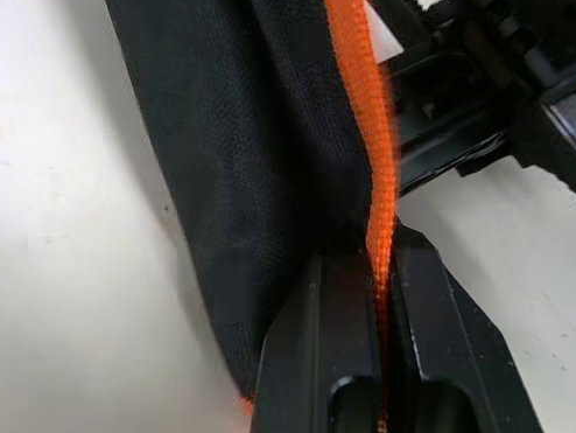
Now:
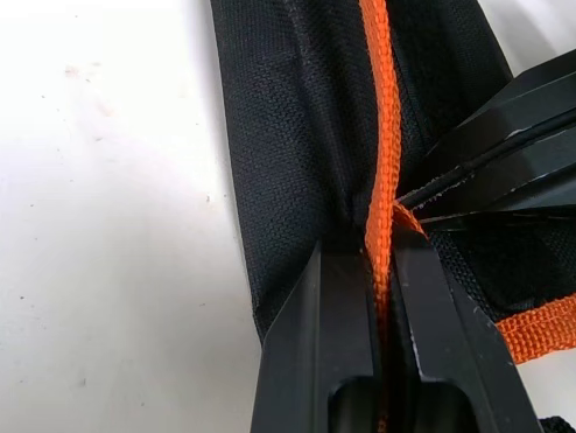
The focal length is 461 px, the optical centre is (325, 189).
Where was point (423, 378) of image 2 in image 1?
on the gripper
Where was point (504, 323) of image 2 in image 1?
hidden
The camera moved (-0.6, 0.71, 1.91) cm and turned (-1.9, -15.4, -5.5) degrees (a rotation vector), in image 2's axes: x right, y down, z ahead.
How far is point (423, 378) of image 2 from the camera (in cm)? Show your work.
Match in image 1: it moves with the camera, so can't triangulate
Estimated depth ~ 5.8 cm
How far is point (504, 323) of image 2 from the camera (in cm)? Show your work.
Match in image 1: hidden, so can't triangulate
Estimated depth ~ 9.4 cm
